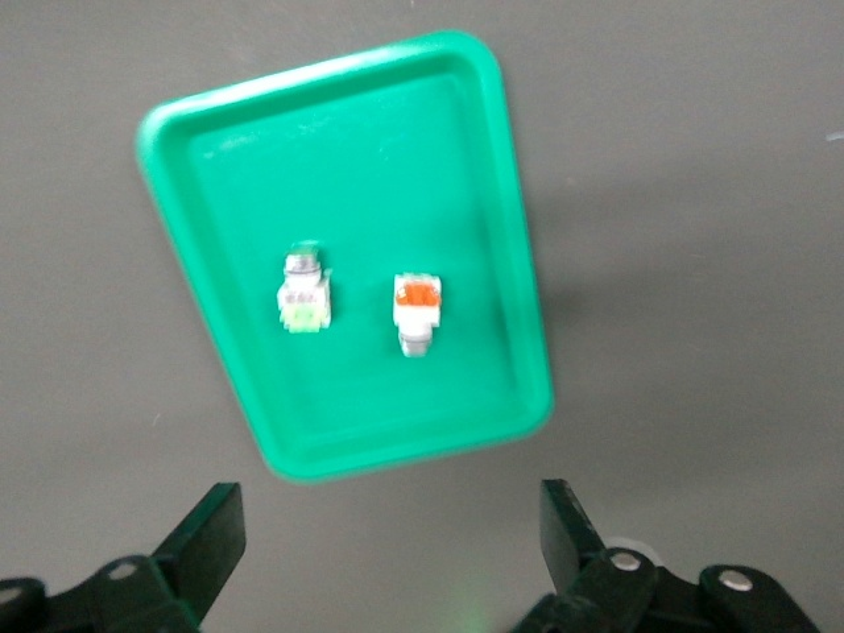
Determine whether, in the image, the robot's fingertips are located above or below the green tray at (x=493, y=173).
below
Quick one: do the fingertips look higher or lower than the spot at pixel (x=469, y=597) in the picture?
higher
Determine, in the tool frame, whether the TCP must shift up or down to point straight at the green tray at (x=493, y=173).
up
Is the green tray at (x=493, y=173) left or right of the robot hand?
right
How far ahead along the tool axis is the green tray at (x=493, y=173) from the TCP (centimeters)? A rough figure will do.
23
